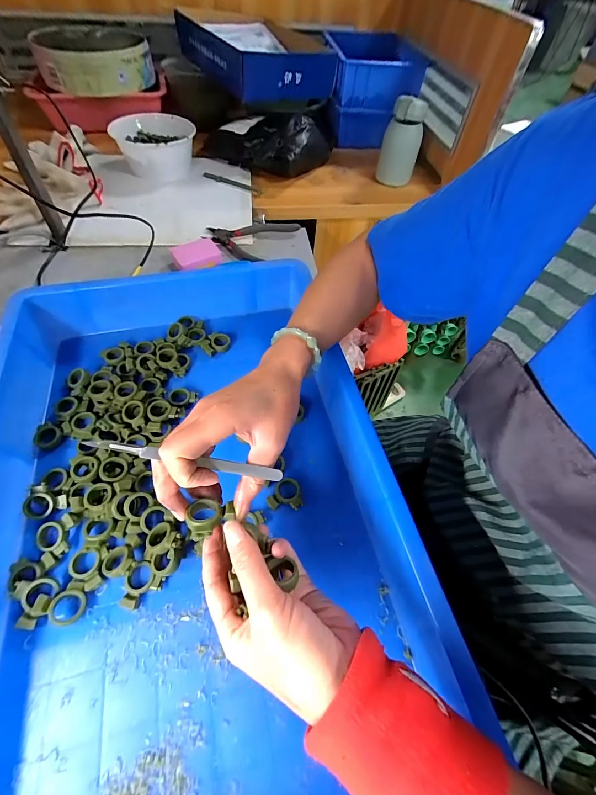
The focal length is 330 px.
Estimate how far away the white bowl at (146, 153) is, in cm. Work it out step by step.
Opposite edges: (107, 132), (196, 132)
Physical span ≈ 19.5 cm
Span in pixels = 196 - 107 = 89 px
Depth = focal length × physical span / span in pixels = 330 × 19.5 / 89 = 72.3 cm
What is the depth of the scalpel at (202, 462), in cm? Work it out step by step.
Opposite edges: (83, 441), (282, 477)
Physical span ≈ 15.1 cm
Span in pixels = √((282 - 83)² + (477 - 441)²) = 202 px
Depth = focal length × physical span / span in pixels = 330 × 15.1 / 202 = 24.7 cm
